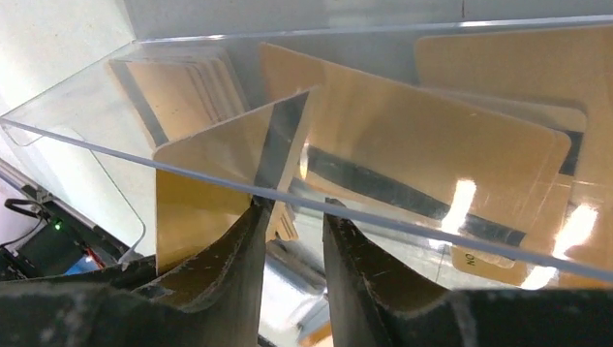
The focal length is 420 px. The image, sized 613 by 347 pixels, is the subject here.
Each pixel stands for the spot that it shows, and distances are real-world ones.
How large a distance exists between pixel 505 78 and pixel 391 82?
0.087ft

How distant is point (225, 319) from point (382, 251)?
0.05 meters

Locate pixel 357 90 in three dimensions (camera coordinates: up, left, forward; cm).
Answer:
(2.3, -1.4, 11.5)

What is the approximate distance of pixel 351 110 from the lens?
4.71 inches

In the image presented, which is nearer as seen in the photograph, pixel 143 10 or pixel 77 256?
pixel 143 10

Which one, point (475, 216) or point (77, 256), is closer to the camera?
point (475, 216)

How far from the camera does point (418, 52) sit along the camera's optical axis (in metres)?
0.10

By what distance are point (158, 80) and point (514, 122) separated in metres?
0.12

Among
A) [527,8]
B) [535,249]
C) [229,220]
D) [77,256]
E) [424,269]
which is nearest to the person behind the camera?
[527,8]

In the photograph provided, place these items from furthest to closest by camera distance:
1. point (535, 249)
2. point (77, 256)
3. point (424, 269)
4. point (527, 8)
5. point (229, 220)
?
point (77, 256), point (424, 269), point (229, 220), point (535, 249), point (527, 8)

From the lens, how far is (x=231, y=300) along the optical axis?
0.07m

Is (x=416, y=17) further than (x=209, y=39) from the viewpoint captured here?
No

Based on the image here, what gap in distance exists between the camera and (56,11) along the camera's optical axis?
0.649ft

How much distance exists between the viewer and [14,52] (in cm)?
26.6

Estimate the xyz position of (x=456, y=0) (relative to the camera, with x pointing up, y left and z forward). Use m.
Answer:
(0.039, -0.033, 0.092)

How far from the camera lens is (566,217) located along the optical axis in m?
0.11

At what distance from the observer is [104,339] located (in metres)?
0.03

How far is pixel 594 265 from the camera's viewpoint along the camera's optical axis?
108 mm

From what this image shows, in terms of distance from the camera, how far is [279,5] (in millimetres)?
121

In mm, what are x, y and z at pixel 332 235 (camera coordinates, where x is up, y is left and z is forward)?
(-17, -7, 116)

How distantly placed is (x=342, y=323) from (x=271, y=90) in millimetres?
75

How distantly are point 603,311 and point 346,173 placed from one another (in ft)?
0.34
